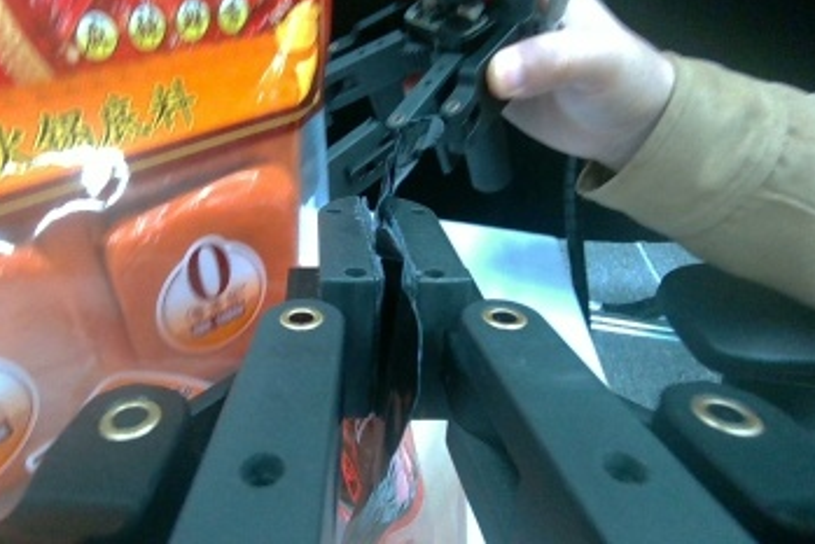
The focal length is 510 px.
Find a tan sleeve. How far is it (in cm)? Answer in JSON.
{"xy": [743, 171], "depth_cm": 26.9}
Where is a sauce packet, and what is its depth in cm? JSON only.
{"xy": [393, 367], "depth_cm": 9.2}
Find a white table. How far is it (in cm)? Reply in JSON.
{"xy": [517, 264], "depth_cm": 35.9}
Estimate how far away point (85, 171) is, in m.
0.116
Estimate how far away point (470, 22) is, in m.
0.230
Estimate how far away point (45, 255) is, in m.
0.116
